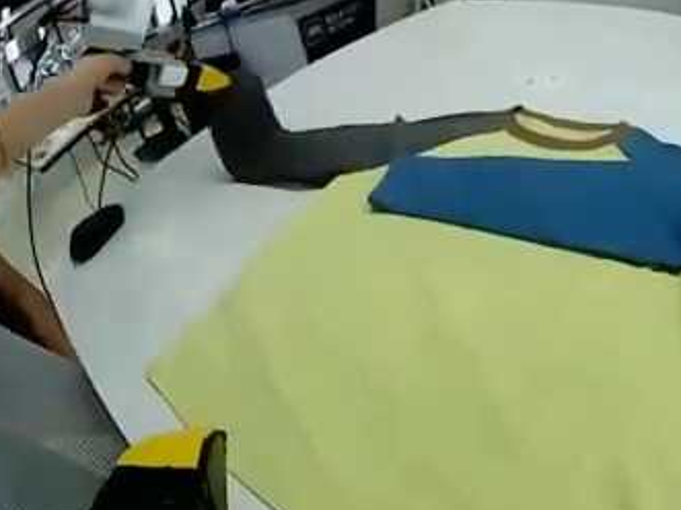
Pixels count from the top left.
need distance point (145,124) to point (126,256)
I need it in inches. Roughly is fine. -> roughly 153 in
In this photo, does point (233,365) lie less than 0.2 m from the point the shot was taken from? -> no
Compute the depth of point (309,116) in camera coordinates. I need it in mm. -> roughly 601 mm
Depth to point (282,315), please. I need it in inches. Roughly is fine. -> roughly 12 in
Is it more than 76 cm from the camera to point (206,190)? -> no
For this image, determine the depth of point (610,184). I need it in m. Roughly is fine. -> roughly 0.30 m
